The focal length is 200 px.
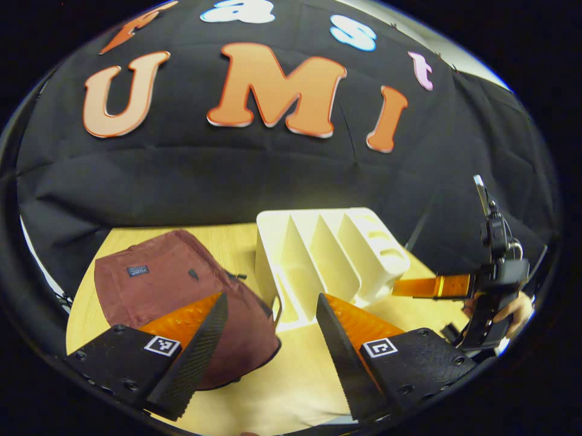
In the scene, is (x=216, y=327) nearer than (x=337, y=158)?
Yes

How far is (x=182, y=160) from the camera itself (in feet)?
1.489

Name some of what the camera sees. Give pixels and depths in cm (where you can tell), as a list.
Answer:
- worktop (270,387)
- bookshelf (319,254): 49.6 cm

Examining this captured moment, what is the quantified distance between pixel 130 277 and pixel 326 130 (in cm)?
68.5

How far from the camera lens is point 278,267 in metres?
0.534

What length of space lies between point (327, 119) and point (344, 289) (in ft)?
1.721

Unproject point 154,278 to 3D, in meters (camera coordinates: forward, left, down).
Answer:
(0.327, 0.295, 0.152)

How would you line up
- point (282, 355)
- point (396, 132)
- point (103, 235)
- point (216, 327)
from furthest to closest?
point (396, 132) → point (103, 235) → point (282, 355) → point (216, 327)

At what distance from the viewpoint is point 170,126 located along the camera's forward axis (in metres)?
0.377

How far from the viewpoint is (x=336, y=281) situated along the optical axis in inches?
16.75

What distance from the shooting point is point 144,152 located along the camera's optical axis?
0.392 meters

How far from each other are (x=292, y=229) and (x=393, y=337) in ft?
1.298

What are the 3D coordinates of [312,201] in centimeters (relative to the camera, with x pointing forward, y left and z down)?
(71.4, -8.1, -7.0)

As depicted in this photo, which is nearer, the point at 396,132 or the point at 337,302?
the point at 337,302

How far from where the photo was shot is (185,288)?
33.9 cm

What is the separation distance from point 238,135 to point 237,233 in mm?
363

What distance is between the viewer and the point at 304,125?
500 mm

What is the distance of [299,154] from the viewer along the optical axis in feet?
1.862
